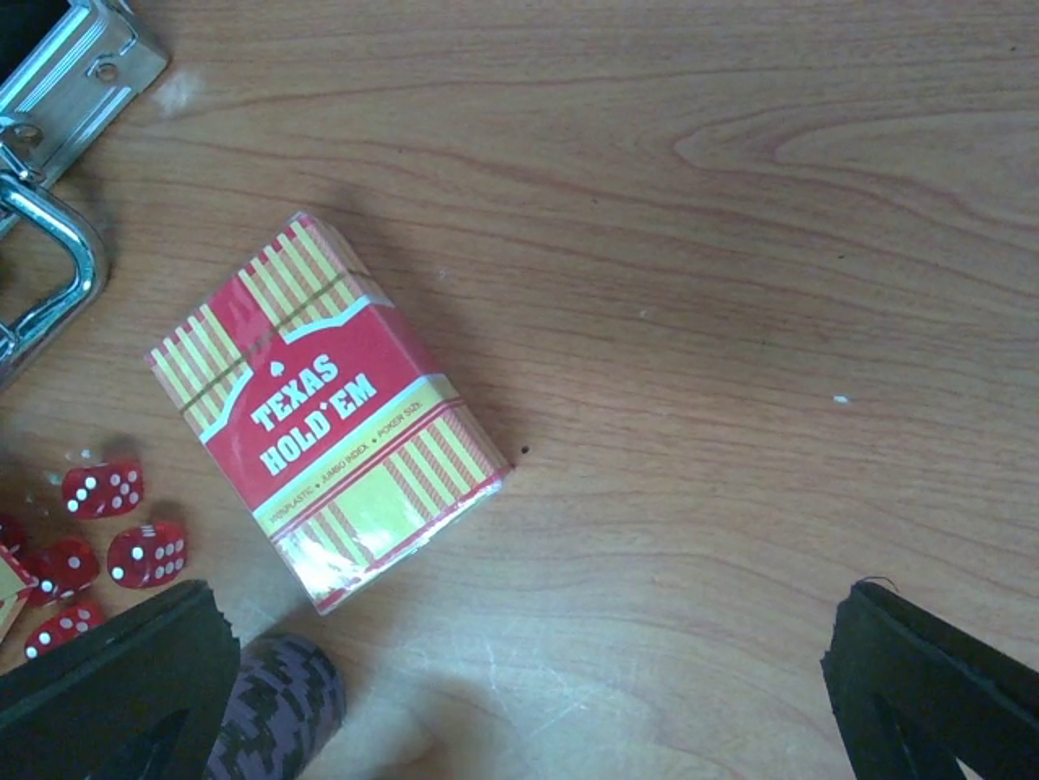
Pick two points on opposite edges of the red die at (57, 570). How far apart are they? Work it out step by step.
Actual size ≈ 1.7 cm
Opposite edges: (47, 548), (69, 596)
Size in pixels = sqrt((69 - 47)^2 + (596 - 548)^2) = 53 px
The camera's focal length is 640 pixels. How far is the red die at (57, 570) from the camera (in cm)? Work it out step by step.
Depth = focal length * actual size / size in pixels = 640 * 1.7 / 53 = 20.5 cm
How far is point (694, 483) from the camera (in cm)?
17.6
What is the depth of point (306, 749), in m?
0.174
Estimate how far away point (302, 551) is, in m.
0.175
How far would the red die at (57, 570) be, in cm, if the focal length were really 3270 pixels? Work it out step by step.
Depth = focal length * actual size / size in pixels = 3270 * 1.7 / 53 = 104.9 cm
